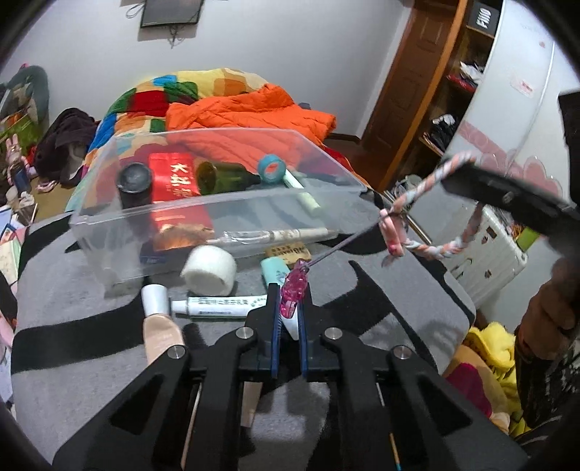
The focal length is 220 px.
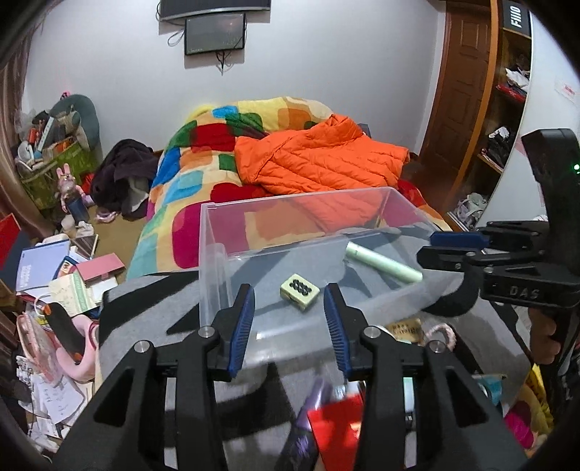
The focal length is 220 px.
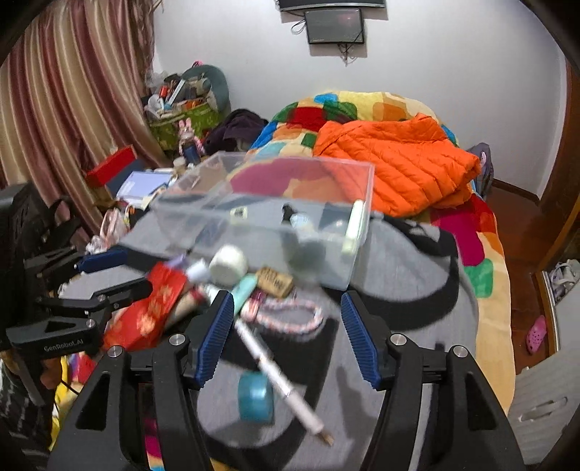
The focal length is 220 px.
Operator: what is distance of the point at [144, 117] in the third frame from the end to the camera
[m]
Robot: 0.530 m.
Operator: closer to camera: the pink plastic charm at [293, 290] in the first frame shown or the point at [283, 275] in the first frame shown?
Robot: The pink plastic charm at [293, 290] in the first frame shown.
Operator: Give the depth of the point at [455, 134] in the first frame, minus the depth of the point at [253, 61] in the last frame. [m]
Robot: -0.404 m.
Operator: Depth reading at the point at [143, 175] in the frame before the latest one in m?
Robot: 0.679 m.
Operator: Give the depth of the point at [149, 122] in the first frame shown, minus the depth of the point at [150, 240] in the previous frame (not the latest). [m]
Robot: 0.113 m.
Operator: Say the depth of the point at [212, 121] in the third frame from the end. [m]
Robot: 0.493 m.
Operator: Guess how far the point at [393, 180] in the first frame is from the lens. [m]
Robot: 1.484 m.
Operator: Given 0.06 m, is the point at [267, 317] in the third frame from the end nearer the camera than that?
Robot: No.
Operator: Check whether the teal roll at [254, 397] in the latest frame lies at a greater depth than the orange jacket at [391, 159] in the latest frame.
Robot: No.
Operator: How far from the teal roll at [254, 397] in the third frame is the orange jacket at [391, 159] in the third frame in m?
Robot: 0.531 m.
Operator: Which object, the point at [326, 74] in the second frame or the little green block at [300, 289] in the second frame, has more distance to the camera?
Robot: The point at [326, 74] in the second frame.
